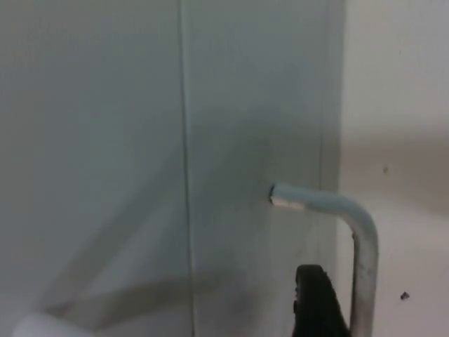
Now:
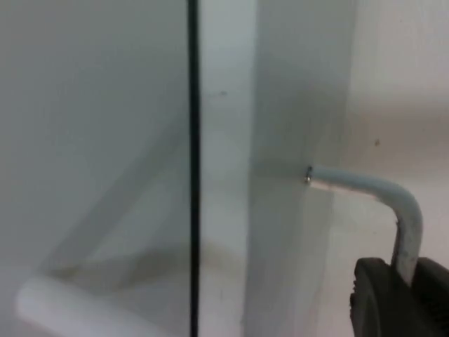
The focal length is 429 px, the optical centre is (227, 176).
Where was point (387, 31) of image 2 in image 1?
[401, 89]
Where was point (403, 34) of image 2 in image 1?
[416, 91]
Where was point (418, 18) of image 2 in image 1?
[429, 76]
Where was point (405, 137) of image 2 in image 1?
[428, 187]
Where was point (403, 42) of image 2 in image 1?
[417, 98]
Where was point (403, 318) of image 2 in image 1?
on the gripper
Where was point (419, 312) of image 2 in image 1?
on the gripper
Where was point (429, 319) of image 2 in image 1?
on the gripper
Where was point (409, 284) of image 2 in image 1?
on the gripper
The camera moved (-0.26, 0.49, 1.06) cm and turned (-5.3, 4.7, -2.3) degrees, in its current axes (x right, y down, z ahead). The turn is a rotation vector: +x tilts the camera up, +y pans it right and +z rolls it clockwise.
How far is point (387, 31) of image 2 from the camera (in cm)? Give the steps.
In image 1: (401, 89)
Lens distortion: small
Corrected for the turn = (401, 89) rotated by (5.3, -4.7, 2.3) degrees = (369, 56)
Disparity in y = 56 − 31 = 25 px
Pixels from centre = 56 − 176 = -120 px
Depth = (focal length × move down − pixels from centre × move ahead) ÷ disparity = (429 × 0.49 − (-120) × 1.06) ÷ 25 = (210.21 − (-127.2)) ÷ 25 = 337.41 ÷ 25 = 13.5 cm
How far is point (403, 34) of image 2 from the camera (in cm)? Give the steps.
In image 1: (416, 91)
Lens distortion: small
Corrected for the turn = (416, 91) rotated by (5.3, -4.7, 2.3) degrees = (383, 59)
Disparity in y = 59 − 34 = 25 px
Pixels from centre = 59 − 176 = -117 px
Depth = (focal length × move down − pixels from centre × move ahead) ÷ disparity = (429 × 0.49 − (-117) × 1.06) ÷ 25 = (210.21 − (-124.02)) ÷ 25 = 334.23 ÷ 25 = 13.4 cm
